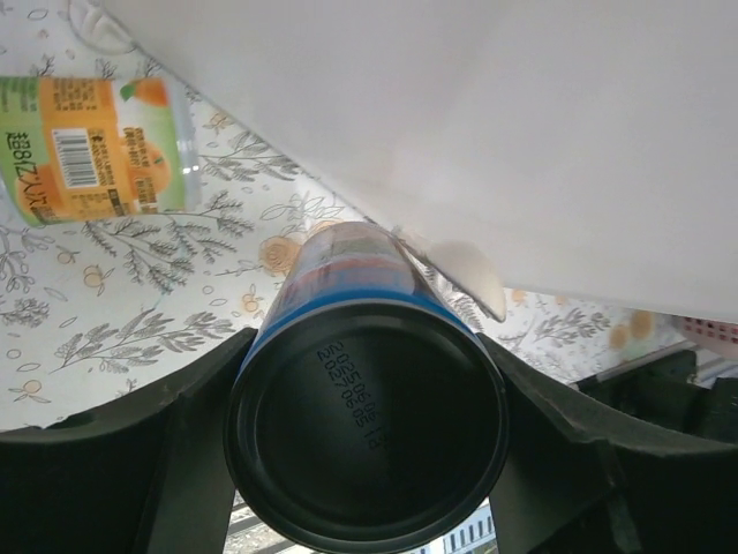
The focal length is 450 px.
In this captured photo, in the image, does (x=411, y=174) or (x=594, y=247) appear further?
(x=411, y=174)

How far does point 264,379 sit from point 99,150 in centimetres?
18.0

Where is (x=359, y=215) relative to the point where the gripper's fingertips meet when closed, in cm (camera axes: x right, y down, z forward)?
(-0.6, -7.1, 20.1)

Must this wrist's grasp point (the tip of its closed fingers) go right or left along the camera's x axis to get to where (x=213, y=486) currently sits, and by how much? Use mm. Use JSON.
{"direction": "left", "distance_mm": 34}

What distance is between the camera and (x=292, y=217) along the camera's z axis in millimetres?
329

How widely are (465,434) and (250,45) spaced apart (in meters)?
0.19

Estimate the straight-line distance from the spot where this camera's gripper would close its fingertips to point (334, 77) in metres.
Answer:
0.11

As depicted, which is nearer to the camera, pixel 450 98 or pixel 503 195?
pixel 450 98

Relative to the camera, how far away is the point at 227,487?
0.12 meters

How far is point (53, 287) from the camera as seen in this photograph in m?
0.27

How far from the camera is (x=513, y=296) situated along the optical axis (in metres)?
0.43

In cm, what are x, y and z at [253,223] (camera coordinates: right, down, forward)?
(-8.4, -4.2, 31.8)

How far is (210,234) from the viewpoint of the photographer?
0.31m

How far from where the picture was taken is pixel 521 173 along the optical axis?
6.96 inches

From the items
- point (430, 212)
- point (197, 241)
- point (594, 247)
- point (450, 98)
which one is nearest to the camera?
point (450, 98)

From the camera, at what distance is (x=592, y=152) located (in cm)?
14.3

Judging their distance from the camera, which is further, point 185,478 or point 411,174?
point 411,174

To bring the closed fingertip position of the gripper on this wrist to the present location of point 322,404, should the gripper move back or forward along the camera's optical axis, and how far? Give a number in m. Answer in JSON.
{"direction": "back", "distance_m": 0.054}

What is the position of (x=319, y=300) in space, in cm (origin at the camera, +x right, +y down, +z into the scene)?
(-1.1, 0.4, 9.8)

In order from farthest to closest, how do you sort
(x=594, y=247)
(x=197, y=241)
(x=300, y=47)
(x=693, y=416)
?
(x=693, y=416), (x=197, y=241), (x=594, y=247), (x=300, y=47)

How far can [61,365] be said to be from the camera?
27.5 cm

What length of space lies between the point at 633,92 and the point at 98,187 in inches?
8.95

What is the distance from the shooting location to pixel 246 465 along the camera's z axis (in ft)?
0.31

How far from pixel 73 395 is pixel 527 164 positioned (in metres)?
0.29

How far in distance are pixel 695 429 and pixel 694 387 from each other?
5.2 centimetres

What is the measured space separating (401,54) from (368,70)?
0.02 metres

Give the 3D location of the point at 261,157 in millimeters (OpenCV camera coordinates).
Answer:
(-78, -89, 316)
